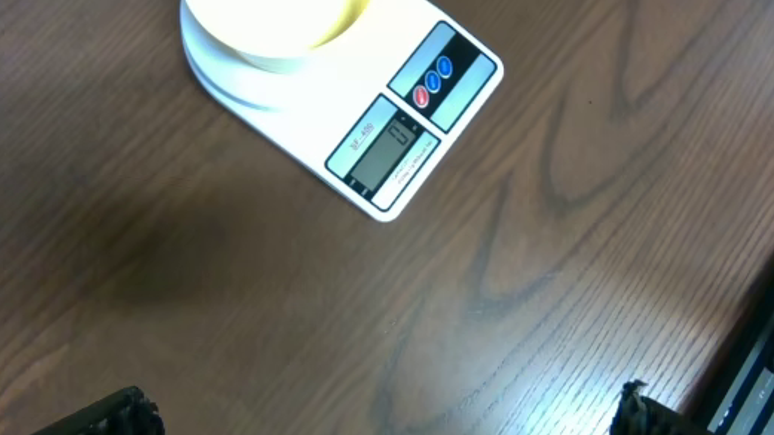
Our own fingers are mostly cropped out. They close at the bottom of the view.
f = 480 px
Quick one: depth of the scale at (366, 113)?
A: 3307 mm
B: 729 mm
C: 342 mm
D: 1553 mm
C
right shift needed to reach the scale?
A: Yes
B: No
B
